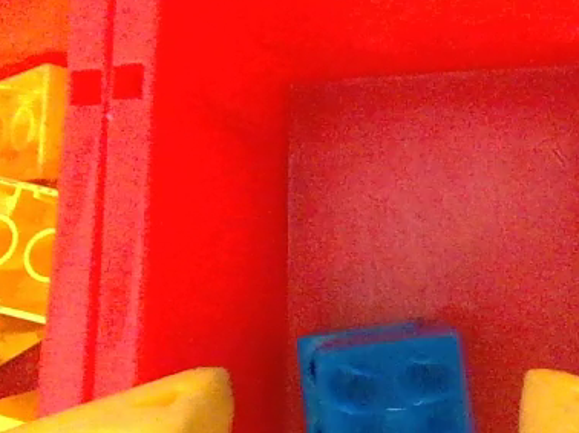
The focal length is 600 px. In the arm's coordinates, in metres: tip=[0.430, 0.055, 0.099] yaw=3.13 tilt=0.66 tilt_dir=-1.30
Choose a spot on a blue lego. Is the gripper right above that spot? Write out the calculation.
Blue lego: at (389, 427)
Going straight down, the gripper lands at: (423, 359)
Gap right in the image ≈ -0.008 m
Gap up in the image ≈ -0.015 m
Image right, in the arm's axes = (cos(yaw), sin(yaw)) = (cos(3.13), sin(3.13)) = (-1.000, 0.012)
Image up, in the arm's axes = (-sin(yaw), cos(yaw)) = (-0.012, -1.000)
Move = gap right × image right + gap up × image up = -0.008 × (-1.000, 0.012) + (-0.015) × (-0.012, -1.000) = (0.008, 0.015) m
New position = tip + move = (0.430, 0.055) + (0.008, 0.015) = (0.438, 0.070) m
Distance to move = √(0.008² + 0.015²) = 0.017 m
Lined up (within 0.02 m)? 0.017 < 0.02, so yes
